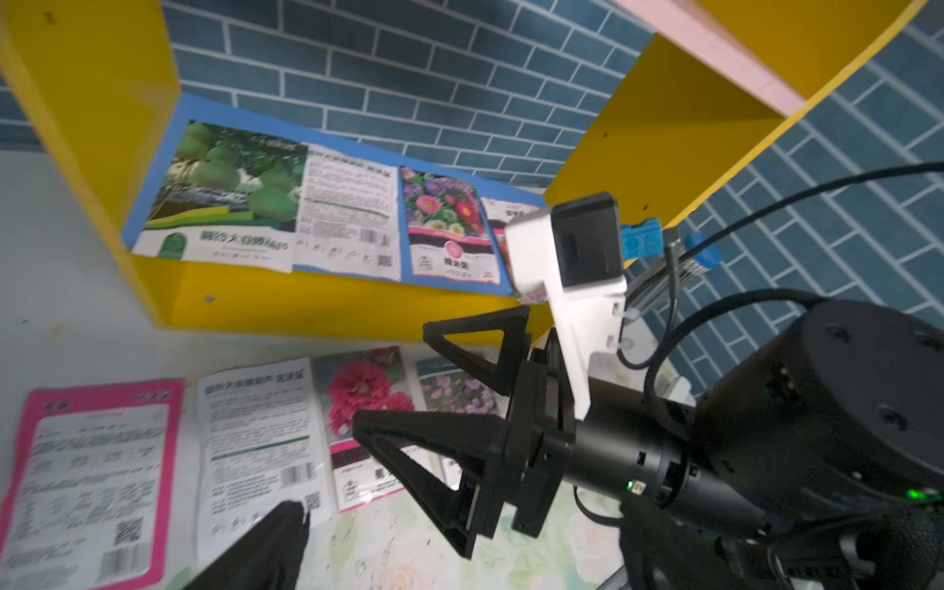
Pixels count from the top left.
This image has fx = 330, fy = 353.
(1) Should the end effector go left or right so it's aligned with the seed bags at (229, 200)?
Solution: Left
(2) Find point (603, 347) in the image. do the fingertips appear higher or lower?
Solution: Lower
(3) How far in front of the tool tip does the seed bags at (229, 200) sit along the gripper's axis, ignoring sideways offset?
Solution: 265mm
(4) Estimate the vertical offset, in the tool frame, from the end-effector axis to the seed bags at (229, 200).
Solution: Up by 38mm
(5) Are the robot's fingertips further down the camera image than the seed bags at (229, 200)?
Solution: Yes
